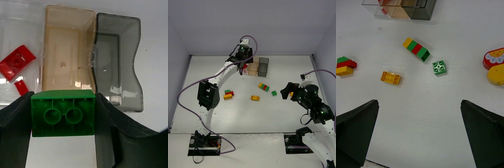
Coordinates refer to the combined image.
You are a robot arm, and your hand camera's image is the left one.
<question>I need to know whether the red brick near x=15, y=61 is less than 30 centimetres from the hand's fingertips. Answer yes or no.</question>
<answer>Yes</answer>
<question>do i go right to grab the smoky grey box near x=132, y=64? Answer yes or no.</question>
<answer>Yes</answer>
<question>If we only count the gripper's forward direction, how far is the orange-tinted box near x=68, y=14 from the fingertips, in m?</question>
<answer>0.179</answer>
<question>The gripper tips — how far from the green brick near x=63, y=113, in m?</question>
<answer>0.030</answer>
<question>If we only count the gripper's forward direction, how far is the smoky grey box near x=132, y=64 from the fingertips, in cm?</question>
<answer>16.9</answer>
